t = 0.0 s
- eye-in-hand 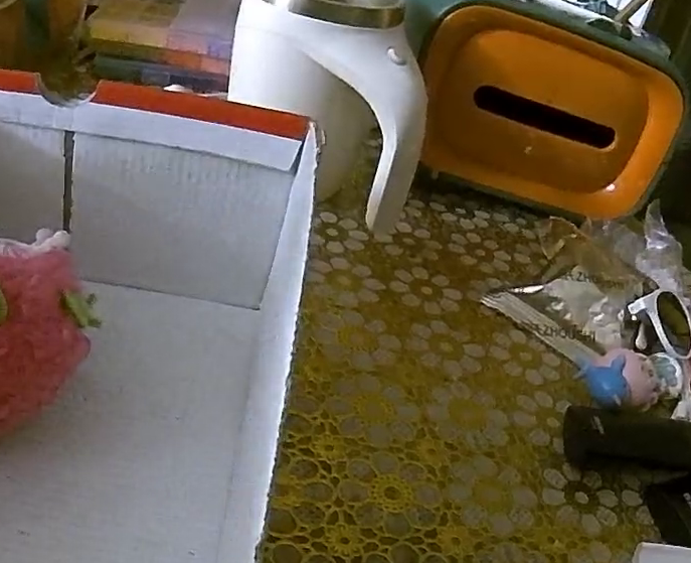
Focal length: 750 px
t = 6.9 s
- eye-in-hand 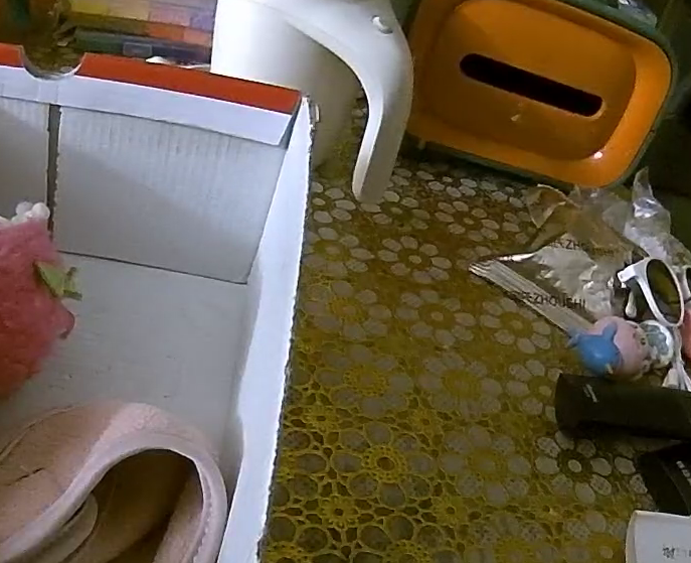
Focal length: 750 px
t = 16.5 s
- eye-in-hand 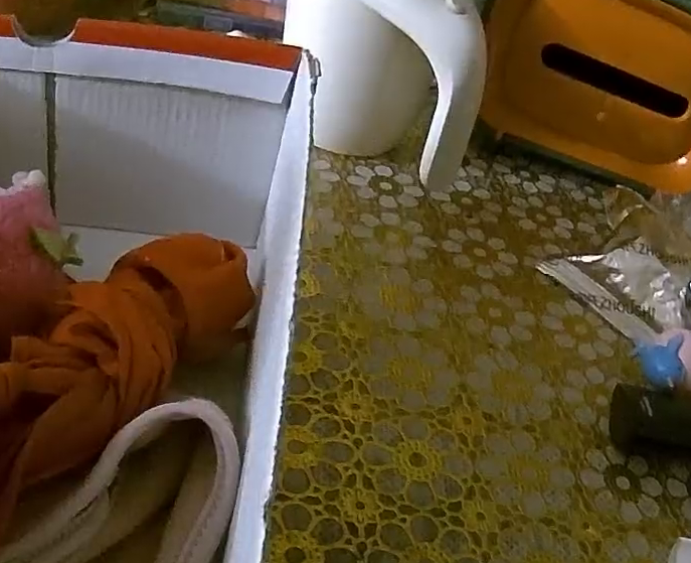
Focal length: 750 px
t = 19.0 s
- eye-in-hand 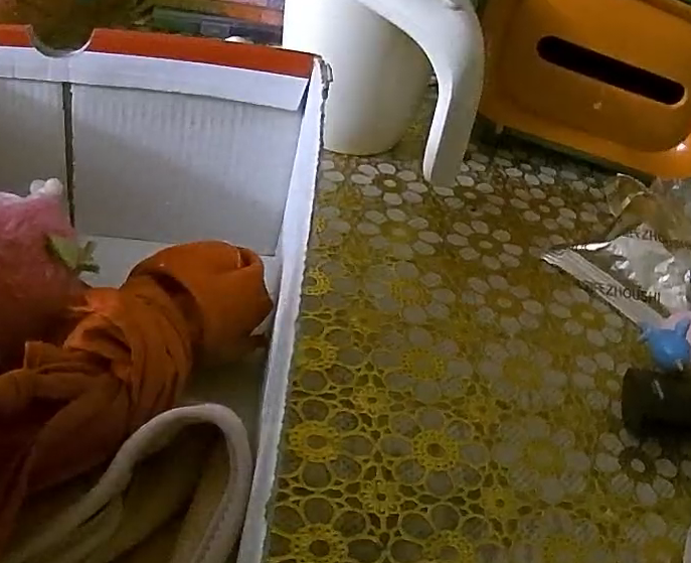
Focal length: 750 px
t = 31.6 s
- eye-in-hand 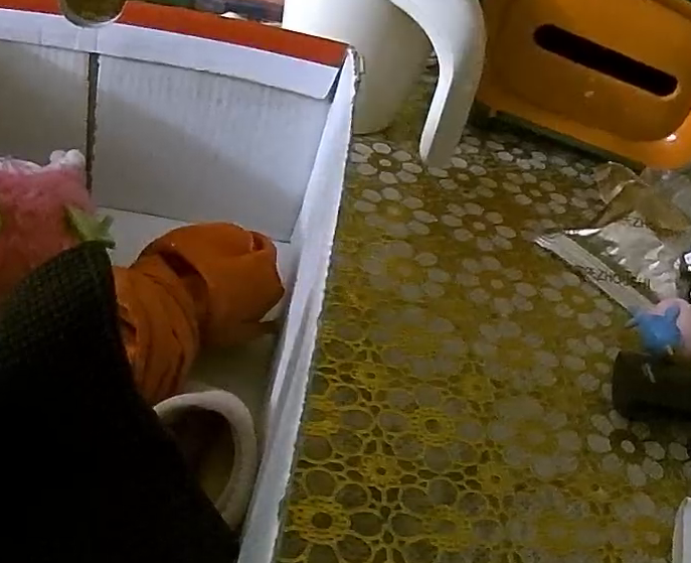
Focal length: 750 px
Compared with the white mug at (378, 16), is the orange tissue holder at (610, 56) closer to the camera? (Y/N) N.
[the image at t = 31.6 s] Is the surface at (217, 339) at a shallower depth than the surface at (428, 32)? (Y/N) Y.
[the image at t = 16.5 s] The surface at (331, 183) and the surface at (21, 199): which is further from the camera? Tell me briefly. The surface at (331, 183) sits farther back.
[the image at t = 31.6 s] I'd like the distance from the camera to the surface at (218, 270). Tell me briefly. The surface at (218, 270) sits about 25.3 centimeters away.
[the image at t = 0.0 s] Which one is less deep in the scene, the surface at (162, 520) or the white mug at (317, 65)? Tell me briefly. The surface at (162, 520) is nearer.
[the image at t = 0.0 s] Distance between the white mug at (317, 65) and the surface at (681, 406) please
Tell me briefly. I'd say 26.6 centimeters.
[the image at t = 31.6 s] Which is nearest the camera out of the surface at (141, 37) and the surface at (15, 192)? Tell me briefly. Looks like the surface at (15, 192).
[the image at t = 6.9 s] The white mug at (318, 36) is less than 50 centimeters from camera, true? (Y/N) Y.
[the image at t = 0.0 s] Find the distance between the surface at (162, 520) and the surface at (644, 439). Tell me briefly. Roughly 22.6 centimeters.
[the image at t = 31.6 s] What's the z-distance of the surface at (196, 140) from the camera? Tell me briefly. That's 30.8 centimeters.
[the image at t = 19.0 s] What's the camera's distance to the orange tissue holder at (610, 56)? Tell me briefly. Approximately 43.0 centimeters.
